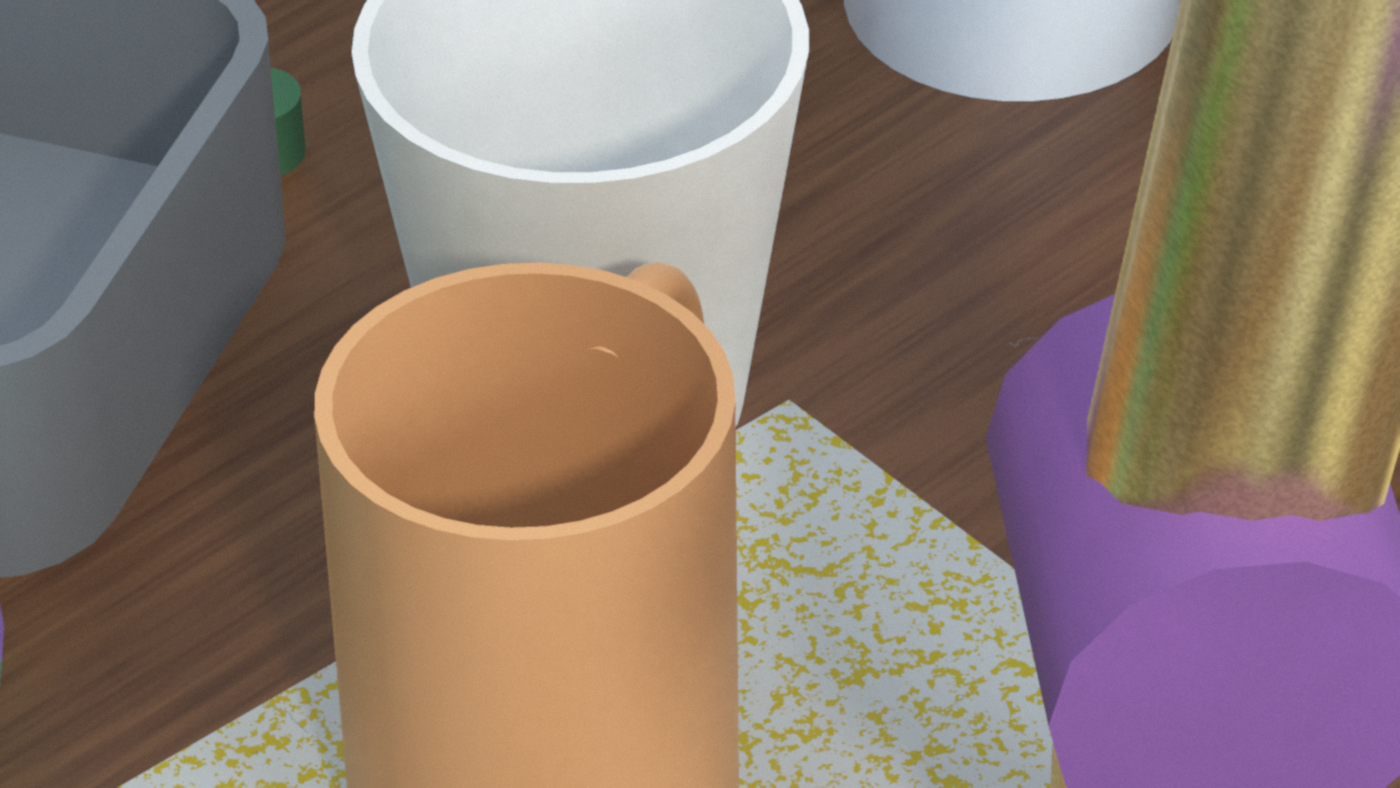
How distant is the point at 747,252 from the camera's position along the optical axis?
0.91 metres

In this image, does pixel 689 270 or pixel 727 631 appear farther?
pixel 689 270

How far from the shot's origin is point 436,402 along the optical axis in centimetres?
85.3

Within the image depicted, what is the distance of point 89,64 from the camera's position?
3.308 ft

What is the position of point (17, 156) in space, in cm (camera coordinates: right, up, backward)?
(-14.7, 5.1, -102.4)

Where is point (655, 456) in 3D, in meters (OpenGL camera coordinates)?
(-0.008, -0.011, -0.858)

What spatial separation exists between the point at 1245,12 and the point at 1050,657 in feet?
0.38

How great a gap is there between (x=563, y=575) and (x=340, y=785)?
4.31 inches

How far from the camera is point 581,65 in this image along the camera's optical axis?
3.135 ft

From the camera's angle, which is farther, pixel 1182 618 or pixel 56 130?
pixel 56 130

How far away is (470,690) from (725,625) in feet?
0.16

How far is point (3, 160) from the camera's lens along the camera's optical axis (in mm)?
1023

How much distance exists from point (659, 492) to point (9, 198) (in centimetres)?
26.5

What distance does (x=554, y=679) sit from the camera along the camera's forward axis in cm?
81.0

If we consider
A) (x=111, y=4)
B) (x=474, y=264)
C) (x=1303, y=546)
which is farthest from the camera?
(x=111, y=4)

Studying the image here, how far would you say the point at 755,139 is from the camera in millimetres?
888

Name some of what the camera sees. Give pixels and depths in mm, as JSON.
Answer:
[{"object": "mug", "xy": [533, 609], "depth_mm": 799}]

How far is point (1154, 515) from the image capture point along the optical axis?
0.72 meters
